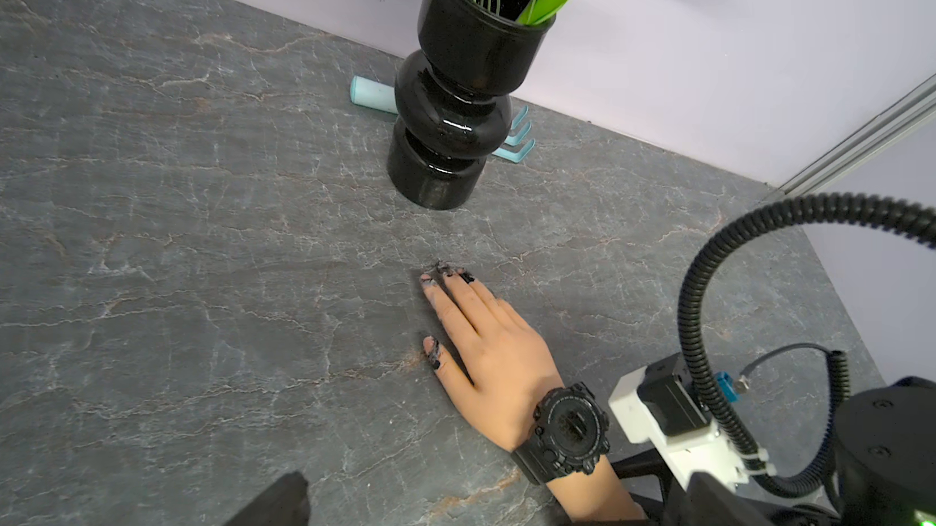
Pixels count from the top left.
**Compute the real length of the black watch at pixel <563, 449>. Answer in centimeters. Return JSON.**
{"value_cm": 6.8}

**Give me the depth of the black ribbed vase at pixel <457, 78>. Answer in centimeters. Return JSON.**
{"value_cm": 27.6}

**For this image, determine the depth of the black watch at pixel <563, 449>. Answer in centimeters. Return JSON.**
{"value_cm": 24.7}

